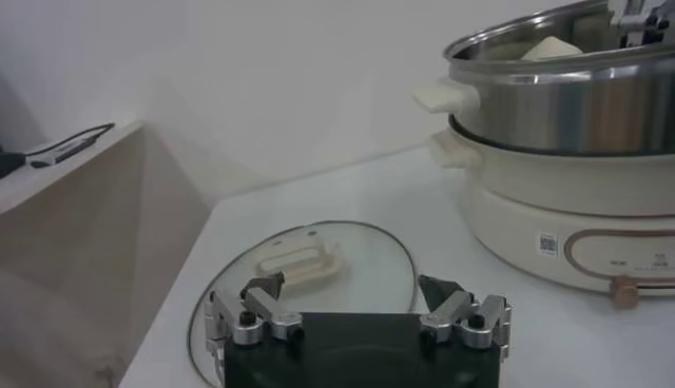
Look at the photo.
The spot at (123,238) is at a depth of 78.1 cm.
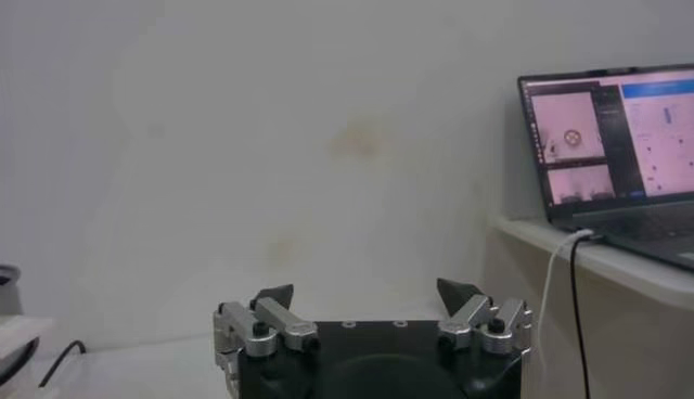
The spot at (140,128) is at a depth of 57.8 cm.
